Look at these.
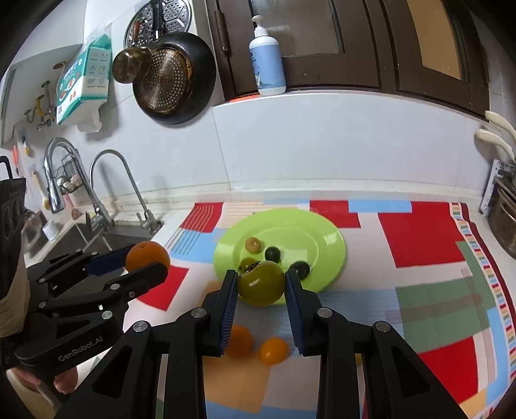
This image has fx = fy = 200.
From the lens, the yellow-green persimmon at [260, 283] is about 107 mm away.
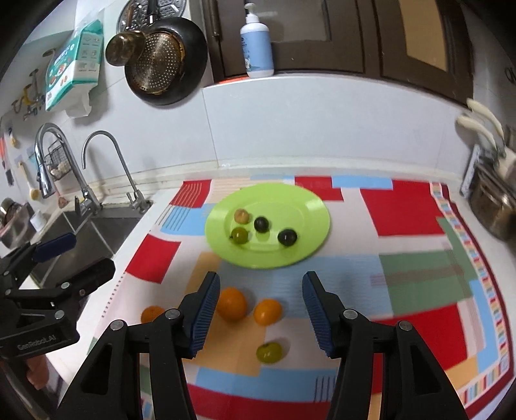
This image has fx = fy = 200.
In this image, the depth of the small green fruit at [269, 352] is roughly 173 mm.
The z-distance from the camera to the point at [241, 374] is 174 mm.
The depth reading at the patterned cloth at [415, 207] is 342 mm.
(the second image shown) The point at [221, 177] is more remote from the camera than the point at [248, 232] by 137 mm.
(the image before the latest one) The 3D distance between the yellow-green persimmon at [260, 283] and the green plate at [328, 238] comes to 245 mm.
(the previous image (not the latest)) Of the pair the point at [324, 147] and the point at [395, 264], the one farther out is the point at [324, 147].
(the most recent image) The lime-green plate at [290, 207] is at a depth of 379 mm.
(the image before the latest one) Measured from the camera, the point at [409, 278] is 235 mm away.
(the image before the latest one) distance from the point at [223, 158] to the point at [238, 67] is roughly 223 mm
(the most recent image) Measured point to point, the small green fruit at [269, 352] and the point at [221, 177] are 406 mm apart.
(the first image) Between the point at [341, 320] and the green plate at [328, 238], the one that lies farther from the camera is the green plate at [328, 238].
